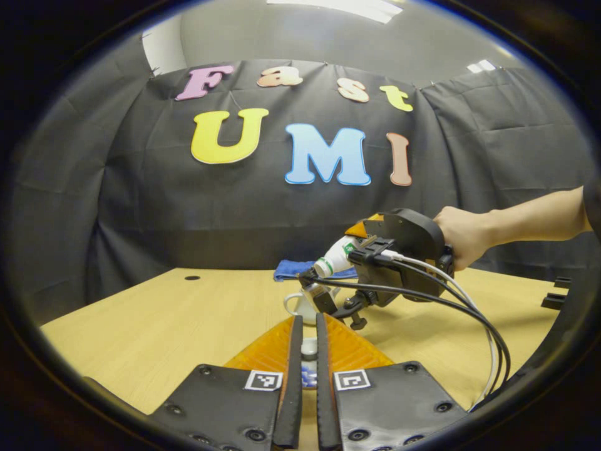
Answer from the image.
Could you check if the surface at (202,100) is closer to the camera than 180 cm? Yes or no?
Yes.

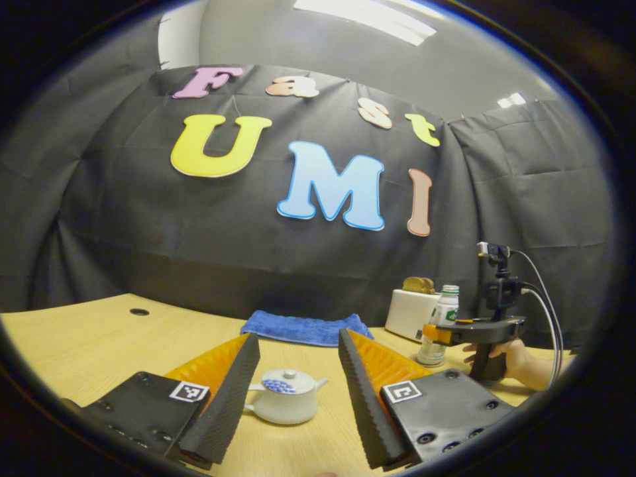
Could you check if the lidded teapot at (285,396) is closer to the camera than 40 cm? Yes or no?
Yes.

